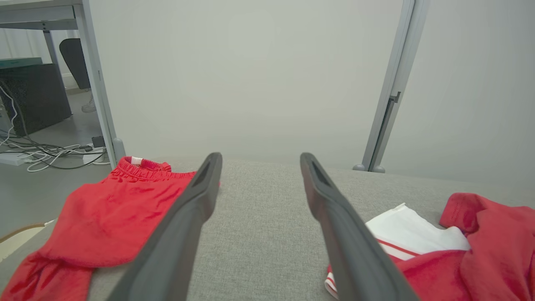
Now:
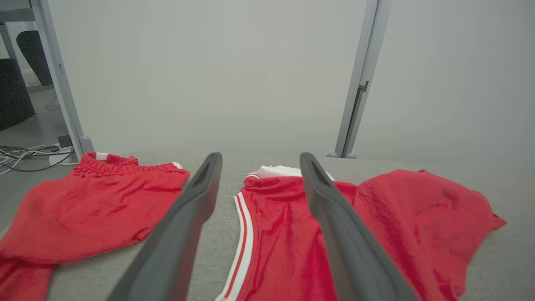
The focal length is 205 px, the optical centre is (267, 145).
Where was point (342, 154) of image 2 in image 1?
[370, 167]
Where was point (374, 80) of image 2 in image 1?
[406, 91]
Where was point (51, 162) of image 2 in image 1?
[84, 161]
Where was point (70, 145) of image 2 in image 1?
[102, 146]
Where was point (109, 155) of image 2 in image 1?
[143, 160]
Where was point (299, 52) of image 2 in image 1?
[328, 61]
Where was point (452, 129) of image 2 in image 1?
[491, 144]
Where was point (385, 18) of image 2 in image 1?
[420, 27]
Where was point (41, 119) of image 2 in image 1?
[77, 120]
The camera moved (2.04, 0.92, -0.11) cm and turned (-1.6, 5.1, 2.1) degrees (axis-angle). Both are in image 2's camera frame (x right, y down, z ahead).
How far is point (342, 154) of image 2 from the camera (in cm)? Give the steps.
Same point in image 1: (370, 167)
Lens distortion: small
Corrected for the turn = (370, 167) rotated by (1.6, -5.1, -2.1) degrees = (348, 157)
Disparity in x = 348 - 342 = 6 px, too small to triangulate
Depth by eye ≈ 77.6 cm
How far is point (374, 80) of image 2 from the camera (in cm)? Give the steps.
Same point in image 1: (406, 91)
Lens distortion: small
Corrected for the turn = (406, 91) rotated by (1.6, -5.1, -2.1) degrees = (380, 83)
Disparity in x = 380 - 374 = 6 px, too small to triangulate
Depth by eye ≈ 65.1 cm
